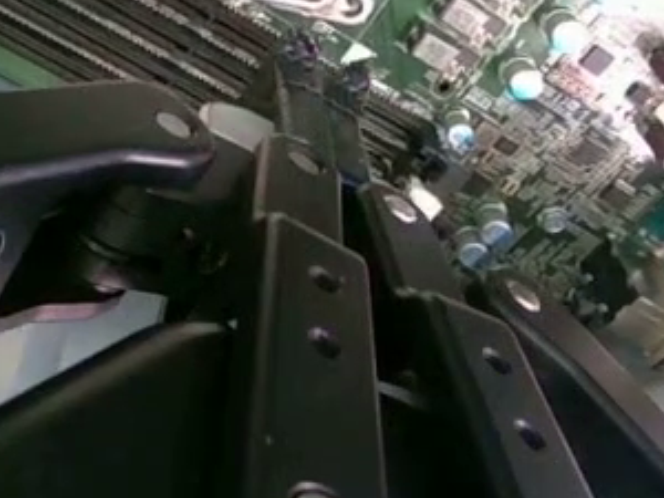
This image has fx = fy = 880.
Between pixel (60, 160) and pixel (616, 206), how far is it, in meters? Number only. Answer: 0.185
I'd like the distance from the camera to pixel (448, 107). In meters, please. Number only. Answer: 0.225
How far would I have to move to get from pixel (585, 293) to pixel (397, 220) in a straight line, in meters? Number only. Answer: 0.150
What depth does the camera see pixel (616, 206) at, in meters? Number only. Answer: 0.244
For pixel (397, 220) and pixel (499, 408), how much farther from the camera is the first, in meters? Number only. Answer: 0.035
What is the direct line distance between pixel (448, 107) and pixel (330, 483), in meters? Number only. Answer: 0.167
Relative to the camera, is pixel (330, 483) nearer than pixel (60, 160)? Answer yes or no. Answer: Yes.
